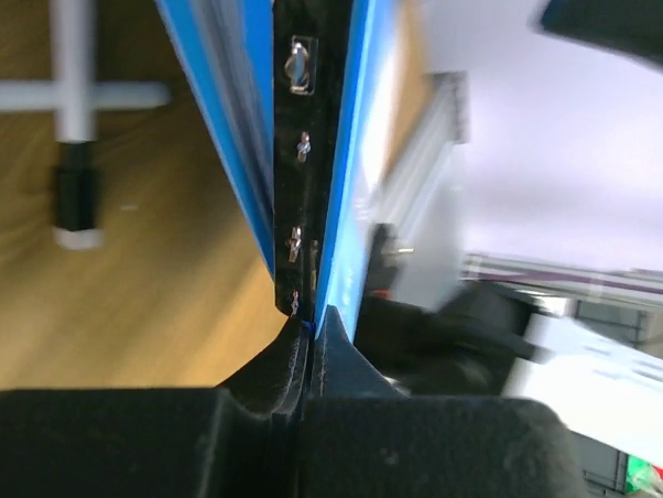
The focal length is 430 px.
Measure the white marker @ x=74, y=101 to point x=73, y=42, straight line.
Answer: 20 mm.
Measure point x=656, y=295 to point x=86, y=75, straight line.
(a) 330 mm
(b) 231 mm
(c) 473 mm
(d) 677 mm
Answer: (d) 677 mm
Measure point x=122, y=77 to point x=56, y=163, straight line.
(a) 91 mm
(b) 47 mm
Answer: (b) 47 mm
